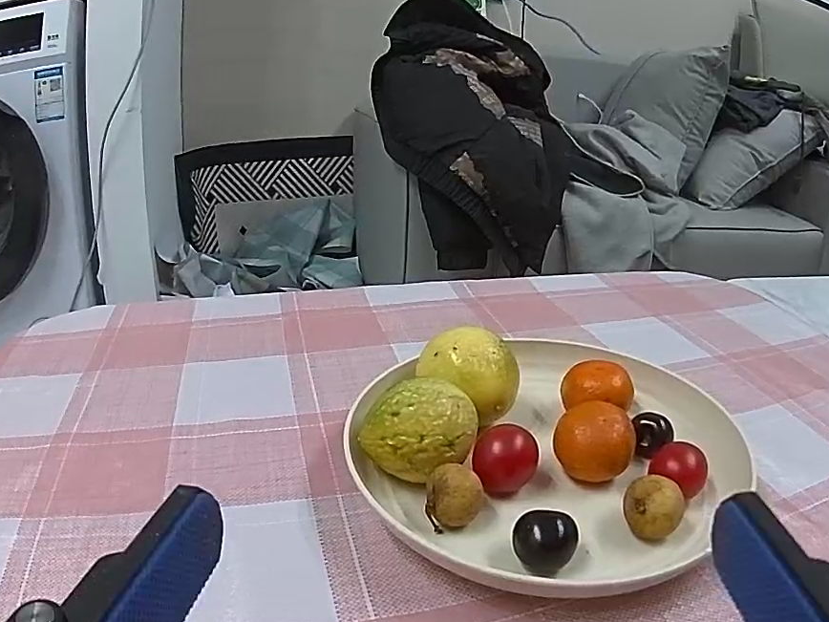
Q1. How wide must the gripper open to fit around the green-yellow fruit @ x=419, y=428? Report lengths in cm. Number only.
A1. 5.1

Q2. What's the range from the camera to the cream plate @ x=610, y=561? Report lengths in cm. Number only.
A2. 22.8

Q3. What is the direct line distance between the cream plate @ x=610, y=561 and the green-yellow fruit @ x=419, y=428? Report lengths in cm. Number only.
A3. 10.1

